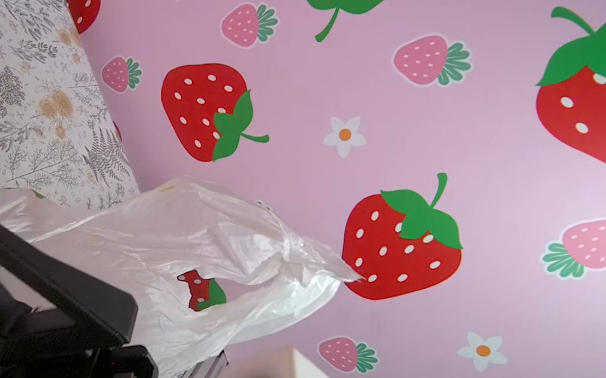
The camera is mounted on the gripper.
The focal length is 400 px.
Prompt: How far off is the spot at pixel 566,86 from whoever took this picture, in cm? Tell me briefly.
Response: 65.8 centimeters, roughly.

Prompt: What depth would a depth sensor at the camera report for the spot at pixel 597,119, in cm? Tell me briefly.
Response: Depth: 66.1 centimeters.

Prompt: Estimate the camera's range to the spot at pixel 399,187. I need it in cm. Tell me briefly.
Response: Its depth is about 71.1 centimeters.

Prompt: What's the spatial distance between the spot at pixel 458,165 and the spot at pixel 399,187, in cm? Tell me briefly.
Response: That's roughly 8.3 centimeters.

